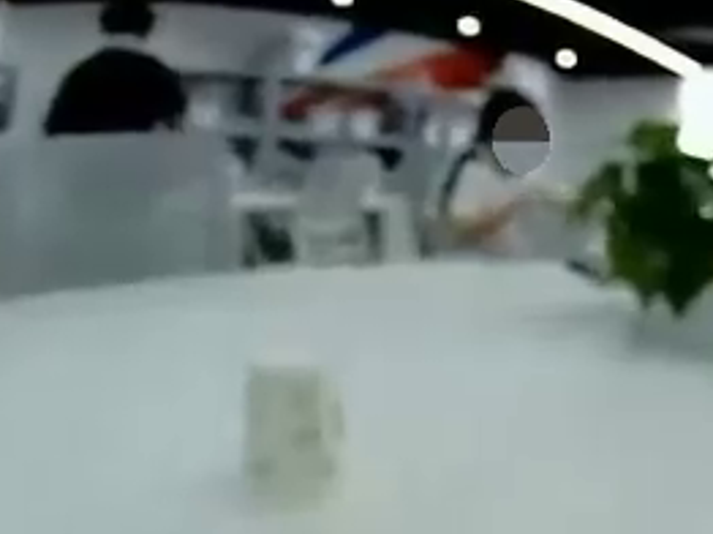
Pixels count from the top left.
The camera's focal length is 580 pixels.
(1) farther from camera: the spot at 583,17 than the worktop near 518,508?
Solution: Yep.
(2) Which object lies further away from the lens, the spot at 189,366 or the spot at 581,64?
Solution: spot at 581,64
(3) What's the depth to the spot at 276,132 (feet)?
Solution: 16.3
(4) Which object, the spot at 102,442 or the spot at 398,396, has more distance to the camera?
Solution: spot at 398,396
(5) distance camera the spot at 485,47
[feet]
Solution: 20.4
(6) Estimate how far the worktop near 518,508 lies from the spot at 102,442 in the physical scene. [feet]
Solution: 1.0
